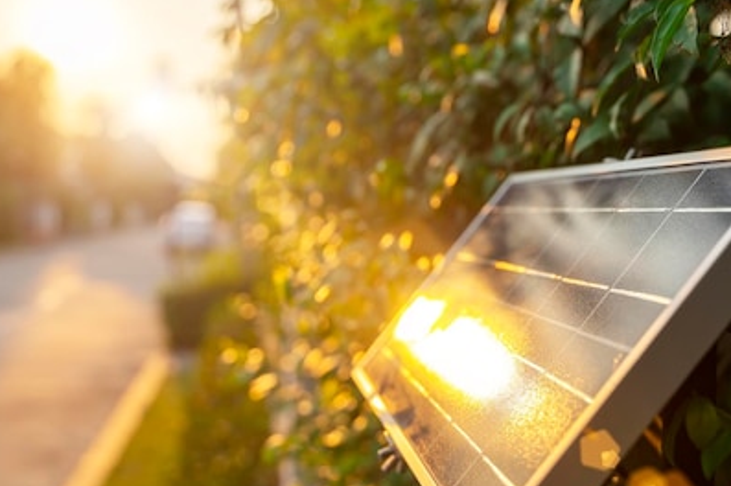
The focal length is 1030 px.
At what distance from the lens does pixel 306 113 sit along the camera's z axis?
11.8 ft

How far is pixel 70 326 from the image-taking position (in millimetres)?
17742

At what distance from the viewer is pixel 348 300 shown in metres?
3.05

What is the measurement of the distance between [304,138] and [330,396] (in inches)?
36.0

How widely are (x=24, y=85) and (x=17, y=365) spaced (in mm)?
42958

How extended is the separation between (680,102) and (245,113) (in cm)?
250

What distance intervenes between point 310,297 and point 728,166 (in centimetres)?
217

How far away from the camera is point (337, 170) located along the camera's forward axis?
3.56 meters

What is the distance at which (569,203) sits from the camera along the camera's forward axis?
1707 mm

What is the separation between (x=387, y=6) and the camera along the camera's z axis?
117 inches

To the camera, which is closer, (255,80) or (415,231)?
(415,231)

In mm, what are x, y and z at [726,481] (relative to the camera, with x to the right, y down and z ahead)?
(490, 324, 1411)

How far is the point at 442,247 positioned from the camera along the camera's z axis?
2.91 metres

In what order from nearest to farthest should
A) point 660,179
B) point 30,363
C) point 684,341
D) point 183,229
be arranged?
point 684,341, point 660,179, point 30,363, point 183,229

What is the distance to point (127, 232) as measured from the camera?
68745mm

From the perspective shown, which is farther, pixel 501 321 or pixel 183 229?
pixel 183 229

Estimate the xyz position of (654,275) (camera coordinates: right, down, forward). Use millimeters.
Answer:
(346, 39, 1242)

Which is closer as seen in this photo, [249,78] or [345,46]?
[345,46]

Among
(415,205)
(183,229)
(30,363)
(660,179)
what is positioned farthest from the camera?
(183,229)

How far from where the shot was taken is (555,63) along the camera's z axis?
2.34 m

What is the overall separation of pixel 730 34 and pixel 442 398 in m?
0.72

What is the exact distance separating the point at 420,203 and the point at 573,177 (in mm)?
1124

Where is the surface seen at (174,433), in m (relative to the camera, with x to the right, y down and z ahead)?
(-1.74, 1.73, 9.28)
